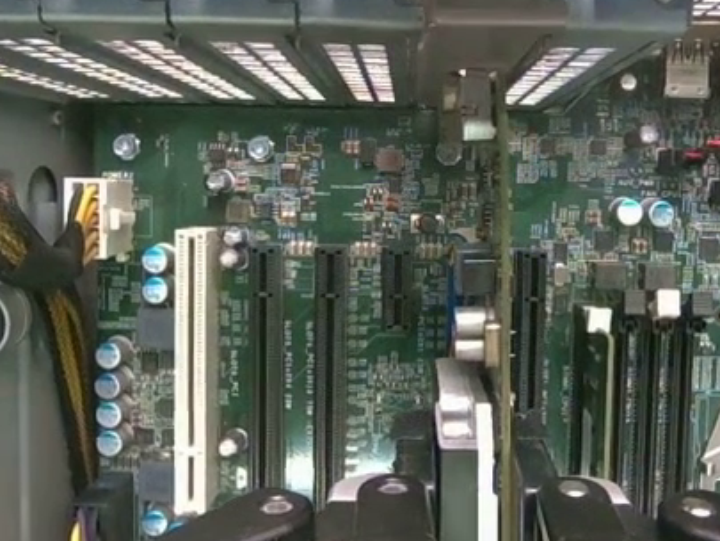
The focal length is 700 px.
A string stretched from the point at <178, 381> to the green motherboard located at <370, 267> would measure 7 cm.
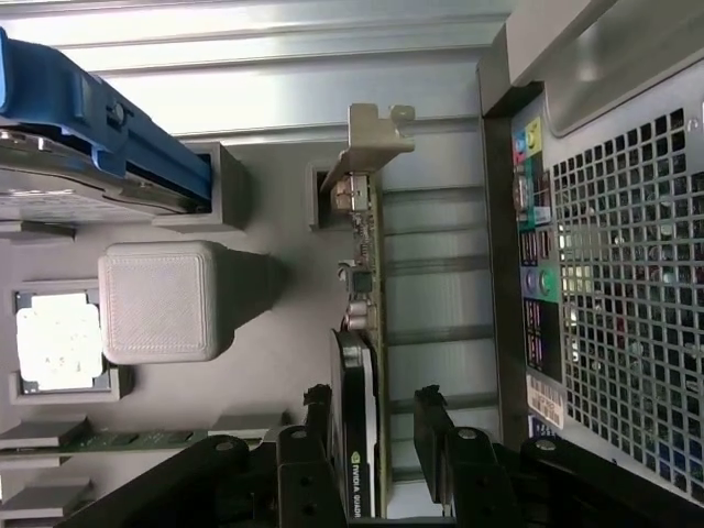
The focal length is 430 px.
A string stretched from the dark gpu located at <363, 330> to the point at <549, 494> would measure 9 cm.
